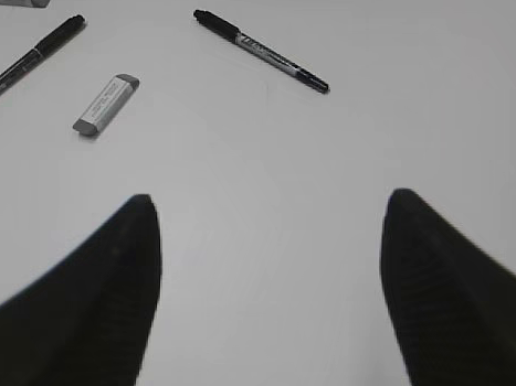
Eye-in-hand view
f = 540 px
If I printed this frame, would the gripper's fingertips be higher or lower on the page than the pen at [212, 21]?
lower
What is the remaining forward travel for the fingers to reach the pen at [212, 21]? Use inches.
14.1
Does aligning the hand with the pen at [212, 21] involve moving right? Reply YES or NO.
NO
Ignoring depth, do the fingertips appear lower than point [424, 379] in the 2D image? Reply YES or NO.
NO
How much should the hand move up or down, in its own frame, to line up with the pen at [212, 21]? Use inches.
down by 1.6
